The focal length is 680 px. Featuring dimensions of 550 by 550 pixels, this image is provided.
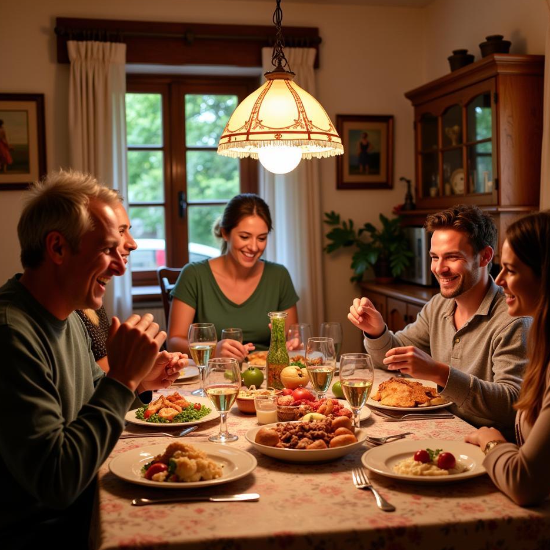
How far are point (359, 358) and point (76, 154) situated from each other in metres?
3.37

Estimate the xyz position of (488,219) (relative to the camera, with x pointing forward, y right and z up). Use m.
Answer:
(2.31, 0.73, 0.19)

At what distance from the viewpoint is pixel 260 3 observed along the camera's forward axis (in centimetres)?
478

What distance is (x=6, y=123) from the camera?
452 cm

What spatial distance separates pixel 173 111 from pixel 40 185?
363cm

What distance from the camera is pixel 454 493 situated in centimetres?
135

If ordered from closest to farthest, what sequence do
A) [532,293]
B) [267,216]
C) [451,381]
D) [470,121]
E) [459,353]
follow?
[532,293] → [451,381] → [459,353] → [267,216] → [470,121]

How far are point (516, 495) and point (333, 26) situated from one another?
4.30m

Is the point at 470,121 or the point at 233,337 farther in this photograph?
the point at 470,121

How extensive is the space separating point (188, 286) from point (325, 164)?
7.09 feet

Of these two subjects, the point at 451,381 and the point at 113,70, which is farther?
the point at 113,70

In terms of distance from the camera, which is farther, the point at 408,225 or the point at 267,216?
the point at 408,225

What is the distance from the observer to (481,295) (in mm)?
2224

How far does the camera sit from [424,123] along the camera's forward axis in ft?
15.0

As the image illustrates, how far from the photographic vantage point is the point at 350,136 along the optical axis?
505cm

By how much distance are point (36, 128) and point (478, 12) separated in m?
2.99

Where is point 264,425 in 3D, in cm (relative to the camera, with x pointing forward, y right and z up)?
(177, -3, -39)

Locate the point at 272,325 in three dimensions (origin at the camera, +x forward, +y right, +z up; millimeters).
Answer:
(2149, -7, -157)

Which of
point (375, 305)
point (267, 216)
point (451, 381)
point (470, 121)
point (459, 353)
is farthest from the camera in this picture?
point (375, 305)

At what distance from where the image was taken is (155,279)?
5088 millimetres

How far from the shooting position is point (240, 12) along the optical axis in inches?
188

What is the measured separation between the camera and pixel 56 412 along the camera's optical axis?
1326 millimetres

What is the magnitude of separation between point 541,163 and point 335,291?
1.96 m
